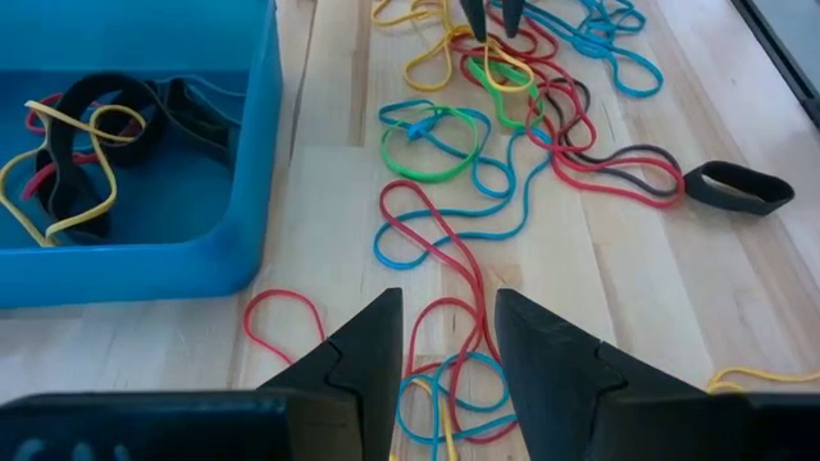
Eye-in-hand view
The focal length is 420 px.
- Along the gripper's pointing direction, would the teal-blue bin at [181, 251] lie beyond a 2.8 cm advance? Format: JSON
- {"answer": true}
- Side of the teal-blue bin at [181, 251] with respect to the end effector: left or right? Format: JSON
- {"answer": "left"}
